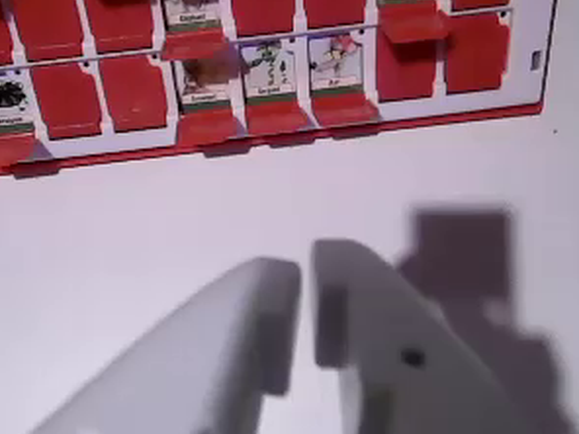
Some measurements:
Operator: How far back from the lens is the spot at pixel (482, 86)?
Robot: 12.7 in.
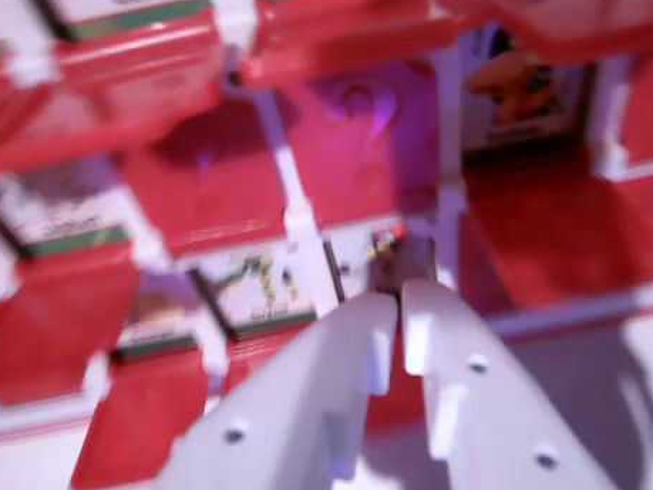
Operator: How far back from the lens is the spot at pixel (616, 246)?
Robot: 3.2 in.
